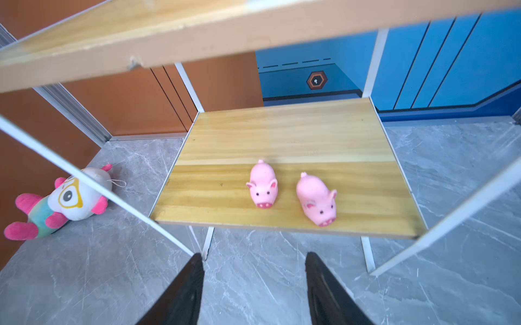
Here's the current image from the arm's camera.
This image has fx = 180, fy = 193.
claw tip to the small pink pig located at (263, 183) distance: 10.1 centimeters
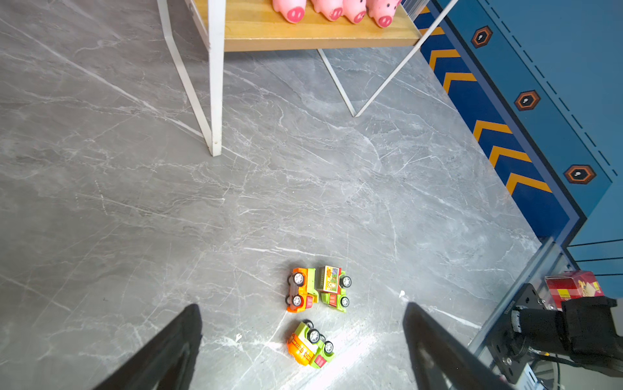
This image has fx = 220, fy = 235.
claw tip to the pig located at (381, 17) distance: 30.3 centimeters
